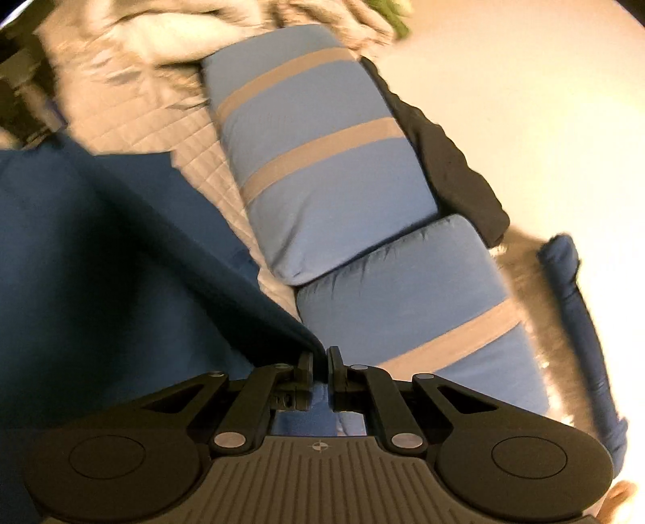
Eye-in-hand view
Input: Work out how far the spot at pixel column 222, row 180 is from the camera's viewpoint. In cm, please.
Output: approx. 53.2 centimeters
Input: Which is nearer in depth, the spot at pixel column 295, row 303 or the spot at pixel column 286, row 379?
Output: the spot at pixel column 286, row 379
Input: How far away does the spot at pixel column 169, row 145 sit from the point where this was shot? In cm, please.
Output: approx. 45.1 centimeters
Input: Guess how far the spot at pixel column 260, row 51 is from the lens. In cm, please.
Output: approx. 50.9 centimeters
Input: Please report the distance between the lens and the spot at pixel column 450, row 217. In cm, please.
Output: approx. 45.8 centimeters
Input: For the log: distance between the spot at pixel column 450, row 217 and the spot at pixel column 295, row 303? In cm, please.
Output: approx. 30.1 centimeters
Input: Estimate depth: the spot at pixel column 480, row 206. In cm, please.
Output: approx. 47.2 centimeters
